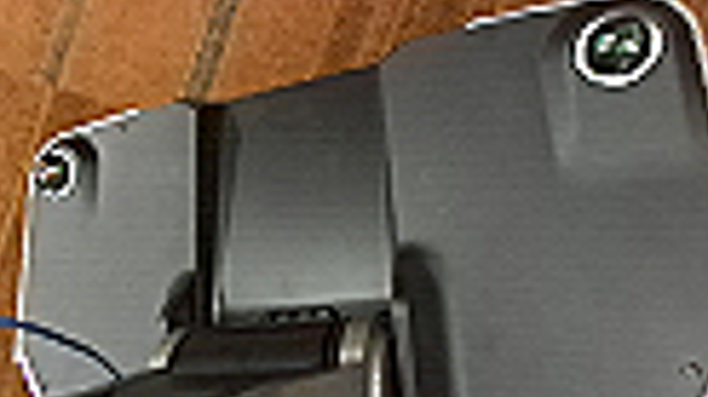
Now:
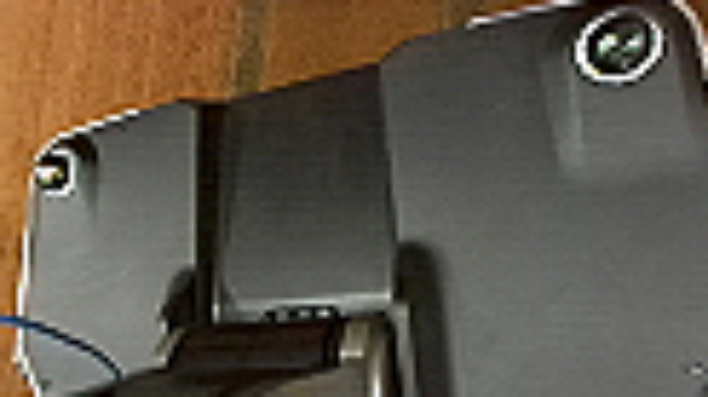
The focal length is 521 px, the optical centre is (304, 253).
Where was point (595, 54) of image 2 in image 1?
moved
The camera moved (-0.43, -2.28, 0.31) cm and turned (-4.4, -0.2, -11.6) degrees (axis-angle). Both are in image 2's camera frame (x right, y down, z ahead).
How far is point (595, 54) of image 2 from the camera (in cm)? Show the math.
Match in image 1: it moved, so can't triangulate
Estimated depth ≈ 37.5 cm
